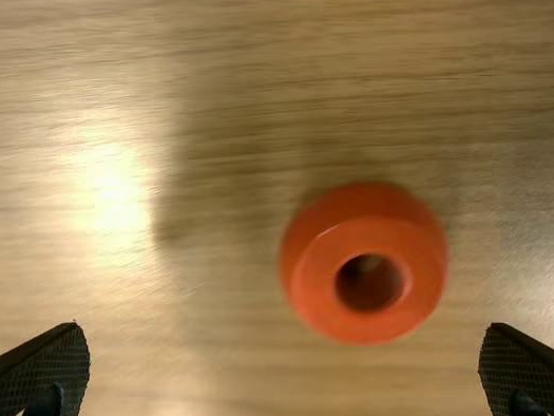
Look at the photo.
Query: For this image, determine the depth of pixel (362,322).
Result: About 0.10 m
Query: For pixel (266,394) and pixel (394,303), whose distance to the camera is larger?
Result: Pixel (266,394)
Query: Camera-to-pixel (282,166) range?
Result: About 0.11 m
